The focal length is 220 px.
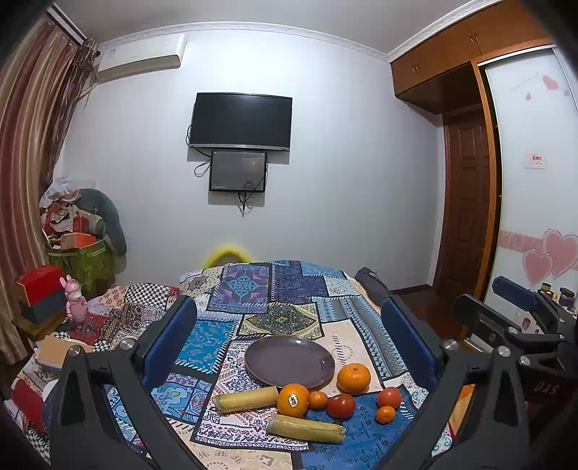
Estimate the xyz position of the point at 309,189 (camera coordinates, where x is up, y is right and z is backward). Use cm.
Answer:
(33.5, 14.7, -168.5)

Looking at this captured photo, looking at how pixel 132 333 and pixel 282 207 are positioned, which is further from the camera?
pixel 282 207

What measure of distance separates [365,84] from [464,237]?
175.1 centimetres

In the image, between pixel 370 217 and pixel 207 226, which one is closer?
pixel 207 226

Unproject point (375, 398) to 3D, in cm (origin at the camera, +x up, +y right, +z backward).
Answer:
(-31.6, 16.3, -31.4)

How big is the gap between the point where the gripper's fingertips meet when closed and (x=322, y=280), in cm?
76.0

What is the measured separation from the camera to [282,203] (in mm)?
1658

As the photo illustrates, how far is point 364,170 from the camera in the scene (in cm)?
176.3

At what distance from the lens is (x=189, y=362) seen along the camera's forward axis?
1.254 ft

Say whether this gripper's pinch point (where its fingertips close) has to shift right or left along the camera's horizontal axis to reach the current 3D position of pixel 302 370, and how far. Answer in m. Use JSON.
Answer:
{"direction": "right", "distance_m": 0.026}

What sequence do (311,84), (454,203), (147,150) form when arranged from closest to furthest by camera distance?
(147,150), (311,84), (454,203)

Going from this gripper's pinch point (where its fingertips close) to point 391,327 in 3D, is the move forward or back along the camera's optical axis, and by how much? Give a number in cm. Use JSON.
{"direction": "back", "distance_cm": 2.9}

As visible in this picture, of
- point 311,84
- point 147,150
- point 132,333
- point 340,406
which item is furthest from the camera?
point 311,84

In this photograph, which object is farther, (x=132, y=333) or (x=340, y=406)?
(x=132, y=333)

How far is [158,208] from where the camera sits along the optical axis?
1445 mm

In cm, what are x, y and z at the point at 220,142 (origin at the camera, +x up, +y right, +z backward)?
(63.3, -48.5, -141.3)

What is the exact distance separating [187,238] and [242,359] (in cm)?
131.1

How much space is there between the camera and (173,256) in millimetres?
1526

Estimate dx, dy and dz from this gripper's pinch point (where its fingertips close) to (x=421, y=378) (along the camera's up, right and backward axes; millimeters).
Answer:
(-25, 55, 65)

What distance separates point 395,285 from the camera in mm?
2066

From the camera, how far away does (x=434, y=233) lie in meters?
2.080

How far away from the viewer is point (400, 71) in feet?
5.056

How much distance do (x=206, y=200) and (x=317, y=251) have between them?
953 mm

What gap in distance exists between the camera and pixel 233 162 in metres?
1.454

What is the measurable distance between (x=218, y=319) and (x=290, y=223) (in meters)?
1.148

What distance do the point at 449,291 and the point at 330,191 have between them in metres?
1.657

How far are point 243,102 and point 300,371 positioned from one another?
1.642m
